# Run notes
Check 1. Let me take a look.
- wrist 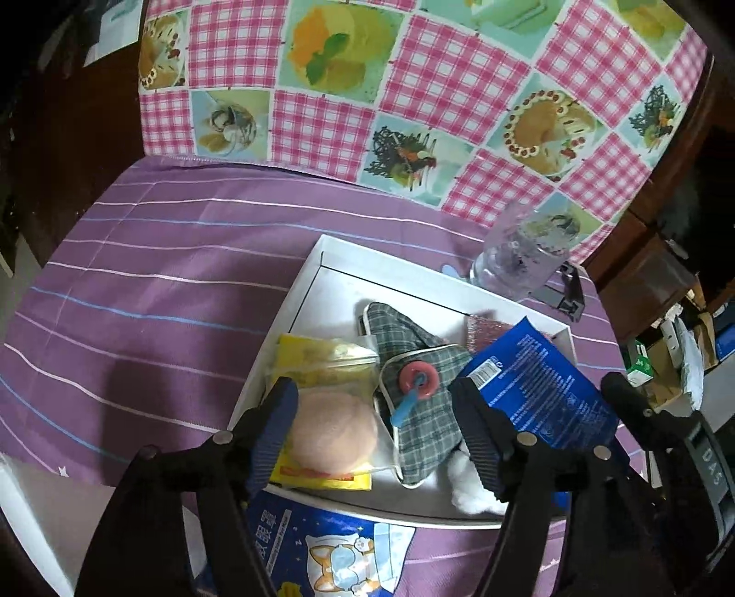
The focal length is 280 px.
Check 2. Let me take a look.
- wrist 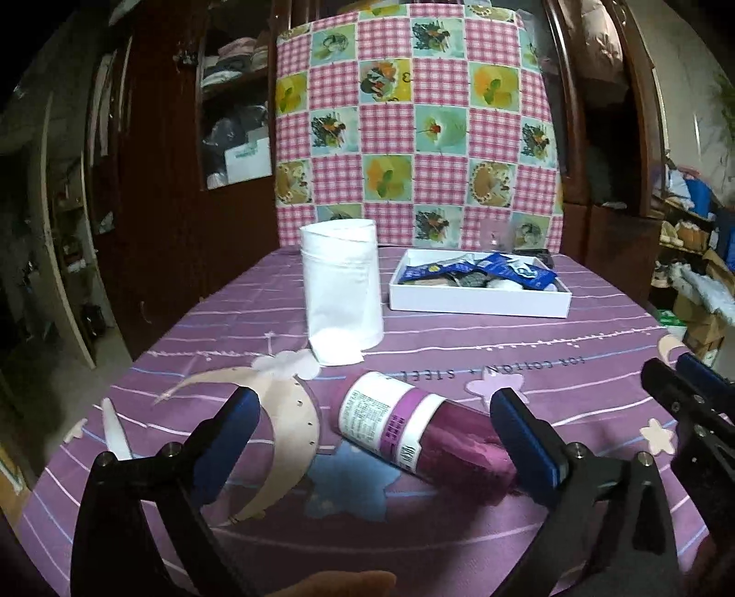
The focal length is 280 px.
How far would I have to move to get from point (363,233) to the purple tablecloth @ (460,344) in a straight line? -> Estimated: 17.0cm.
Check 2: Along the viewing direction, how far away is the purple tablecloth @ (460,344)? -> 32.3cm.
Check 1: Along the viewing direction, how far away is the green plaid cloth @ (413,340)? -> That's 19.6cm.
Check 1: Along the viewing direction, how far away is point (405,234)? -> Its depth is about 32.3cm.
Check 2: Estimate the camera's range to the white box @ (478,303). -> The depth is 37.3cm.
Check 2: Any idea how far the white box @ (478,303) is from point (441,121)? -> About 43.7cm, straight-line.
